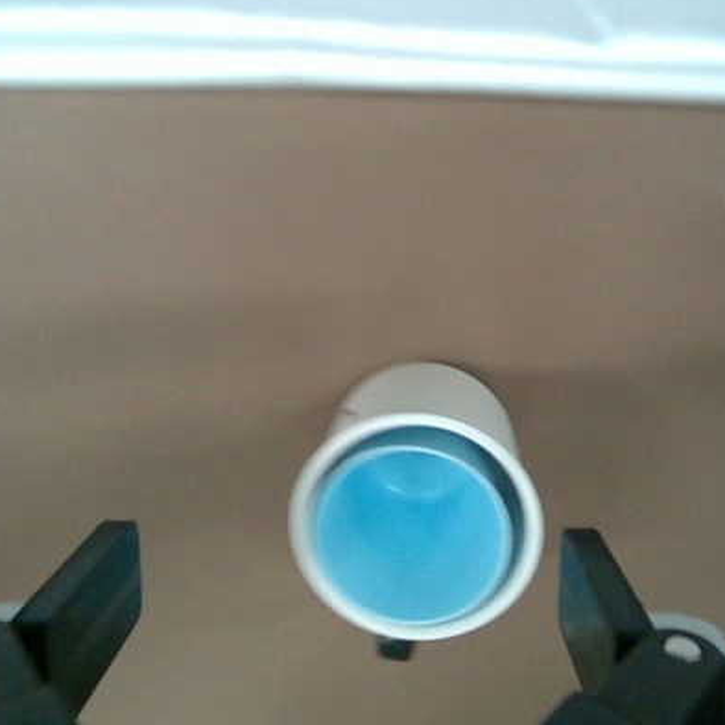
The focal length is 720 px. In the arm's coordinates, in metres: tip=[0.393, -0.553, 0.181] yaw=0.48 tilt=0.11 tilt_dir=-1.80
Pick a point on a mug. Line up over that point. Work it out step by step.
Mug: at (421, 395)
Spot straight below the gripper: (388, 412)
Gap right in the image ≈ 0.012 m
Gap up in the image ≈ 0.002 m
Image right, in the arm's axes = (cos(yaw), sin(yaw)) = (cos(0.48), sin(0.48)) = (0.887, 0.462)
Image up, in the arm's axes = (-sin(yaw), cos(yaw)) = (-0.462, 0.887)
Move = gap right × image right + gap up × image up = 0.012 × (0.887, 0.462) + 0.002 × (-0.462, 0.887) = (0.010, 0.007) m
New position = tip + move = (0.393, -0.553) + (0.010, 0.007) = (0.403, -0.546) m
Length of the move = √(0.010² + 0.007²) = 0.012 m
Lined up before moving (within 0.02 m)? 0.012 < 0.02, so yes
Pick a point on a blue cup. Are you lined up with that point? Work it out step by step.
Blue cup: at (414, 537)
Spot straight below the gripper: (388, 412)
Gap right in the image ≈ 0.007 m
Gap up in the image ≈ -0.061 m
Image right, in the arm's axes = (cos(yaw), sin(yaw)) = (cos(0.48), sin(0.48)) = (0.887, 0.462)
Image up, in the arm's axes = (-sin(yaw), cos(yaw)) = (-0.462, 0.887)
Move = gap right × image right + gap up × image up = 0.007 × (0.887, 0.462) + (-0.061) × (-0.462, 0.887) = (0.034, -0.051) m
New position = tip + move = (0.393, -0.553) + (0.034, -0.051) = (0.427, -0.604) m
Length of the move = √(0.034² + (-0.051)²) = 0.061 m
Lined up (within 0.02 m)? 0.061 ≥ 0.02, so no
